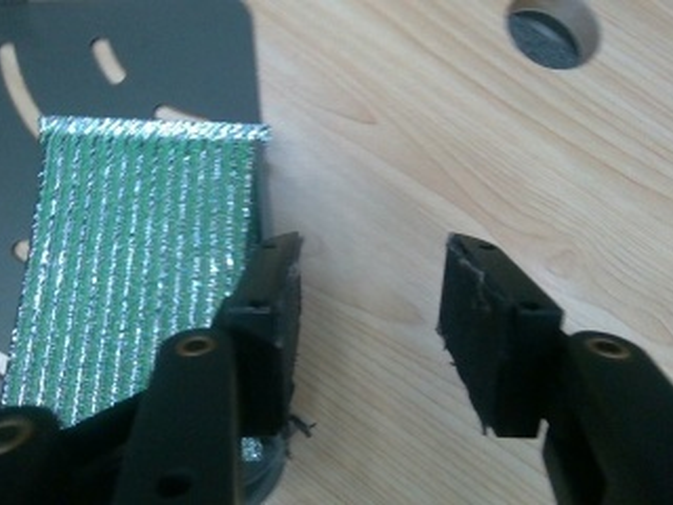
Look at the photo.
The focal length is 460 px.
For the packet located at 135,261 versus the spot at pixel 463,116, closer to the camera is the packet located at 135,261.
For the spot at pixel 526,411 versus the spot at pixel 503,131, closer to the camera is the spot at pixel 526,411.
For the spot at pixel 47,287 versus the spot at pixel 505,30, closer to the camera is the spot at pixel 47,287.
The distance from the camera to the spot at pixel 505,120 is 21.8 cm.
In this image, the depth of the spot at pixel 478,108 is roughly 21.8 cm.
